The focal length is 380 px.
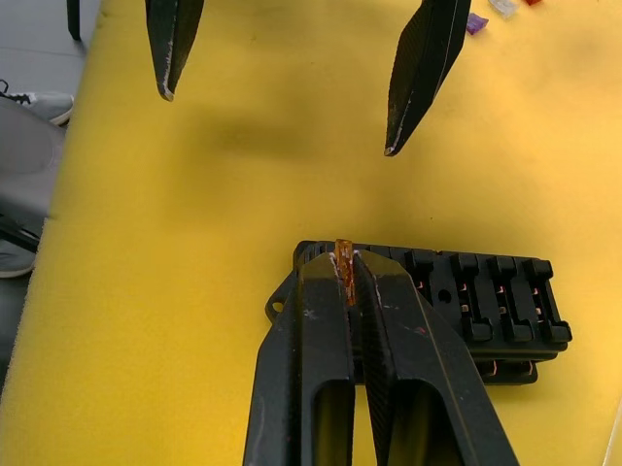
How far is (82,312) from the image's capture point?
0.121 metres

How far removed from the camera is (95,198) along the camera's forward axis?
5.39 inches

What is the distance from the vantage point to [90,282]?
0.125 metres

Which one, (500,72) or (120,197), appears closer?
(120,197)

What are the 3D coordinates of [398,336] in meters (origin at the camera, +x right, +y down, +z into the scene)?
(0.014, 0.018, 0.064)

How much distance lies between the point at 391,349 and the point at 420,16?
110mm

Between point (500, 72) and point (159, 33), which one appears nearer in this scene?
point (159, 33)

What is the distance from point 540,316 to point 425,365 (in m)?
0.096

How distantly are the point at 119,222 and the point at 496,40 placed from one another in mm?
231

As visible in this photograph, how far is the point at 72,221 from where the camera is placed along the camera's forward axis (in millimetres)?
132

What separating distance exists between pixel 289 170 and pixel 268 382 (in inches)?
4.28

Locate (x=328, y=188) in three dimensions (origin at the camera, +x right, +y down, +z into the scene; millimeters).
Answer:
(7, -18, 158)

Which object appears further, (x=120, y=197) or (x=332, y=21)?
(x=332, y=21)

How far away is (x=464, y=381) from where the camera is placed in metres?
0.060

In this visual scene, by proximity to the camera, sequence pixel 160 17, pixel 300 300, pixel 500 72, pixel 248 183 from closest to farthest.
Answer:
pixel 300 300, pixel 160 17, pixel 248 183, pixel 500 72

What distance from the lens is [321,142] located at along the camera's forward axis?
167mm

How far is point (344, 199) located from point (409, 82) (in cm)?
5.3

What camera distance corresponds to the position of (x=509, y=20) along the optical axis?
241mm

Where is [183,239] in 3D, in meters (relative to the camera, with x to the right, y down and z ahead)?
(-0.046, 0.003, 0.136)

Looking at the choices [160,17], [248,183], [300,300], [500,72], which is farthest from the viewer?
[500,72]

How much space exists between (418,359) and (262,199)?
10.1cm

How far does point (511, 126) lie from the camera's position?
19.9 cm

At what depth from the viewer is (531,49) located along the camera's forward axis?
9.16 inches
